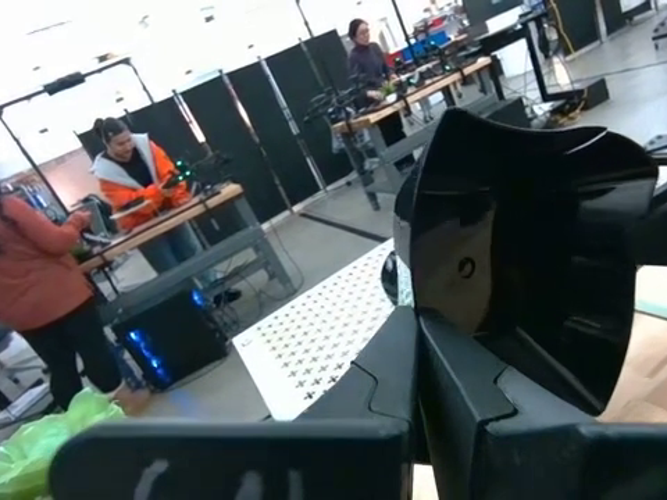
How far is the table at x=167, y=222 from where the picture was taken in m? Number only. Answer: 2.81
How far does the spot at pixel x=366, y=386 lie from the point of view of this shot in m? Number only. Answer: 0.07
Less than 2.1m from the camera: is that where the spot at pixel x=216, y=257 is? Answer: No
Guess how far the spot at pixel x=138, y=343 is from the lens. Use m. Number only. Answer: 2.62
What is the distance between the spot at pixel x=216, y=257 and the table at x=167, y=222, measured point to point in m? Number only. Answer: 0.36
